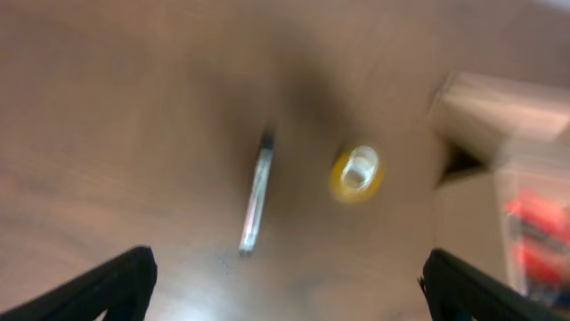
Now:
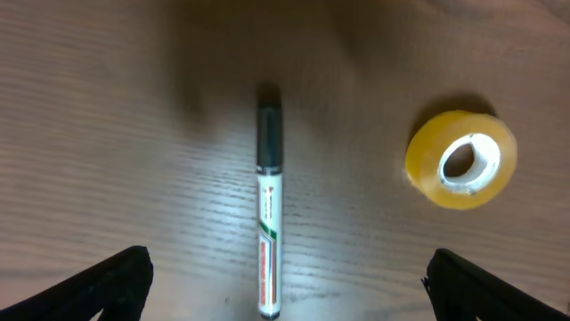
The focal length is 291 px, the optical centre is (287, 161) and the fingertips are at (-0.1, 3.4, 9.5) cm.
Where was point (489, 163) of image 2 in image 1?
[368, 173]
